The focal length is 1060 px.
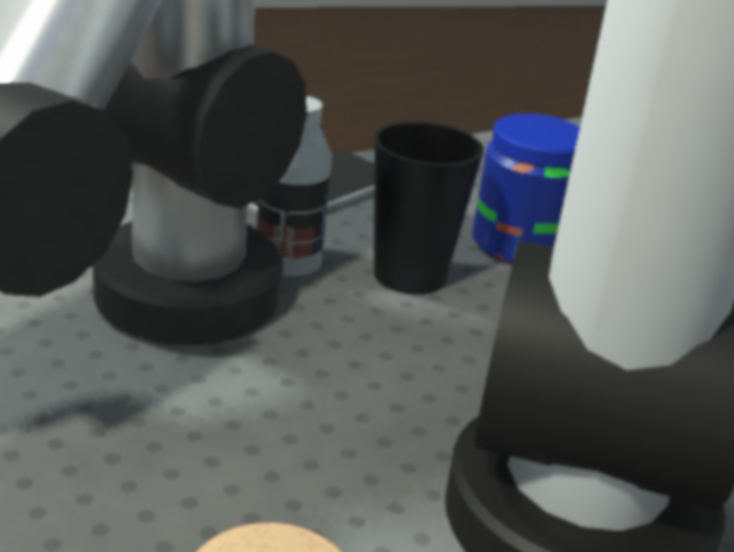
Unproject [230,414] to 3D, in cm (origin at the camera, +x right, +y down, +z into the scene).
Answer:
(-8.1, 8.2, 62.8)

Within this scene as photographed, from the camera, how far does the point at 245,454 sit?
0.60m

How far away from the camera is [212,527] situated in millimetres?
545

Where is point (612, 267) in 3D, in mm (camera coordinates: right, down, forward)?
(104, -4, 455)

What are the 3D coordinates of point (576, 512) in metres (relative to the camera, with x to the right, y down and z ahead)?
(0.101, 0.115, 0.525)

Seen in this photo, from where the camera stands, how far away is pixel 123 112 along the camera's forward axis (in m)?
0.63

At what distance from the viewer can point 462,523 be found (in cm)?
54.4

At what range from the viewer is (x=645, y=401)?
1.563ft

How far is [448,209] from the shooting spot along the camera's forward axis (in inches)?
28.82

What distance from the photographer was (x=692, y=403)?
472 millimetres

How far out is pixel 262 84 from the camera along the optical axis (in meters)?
0.63

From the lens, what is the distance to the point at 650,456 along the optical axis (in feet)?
1.59
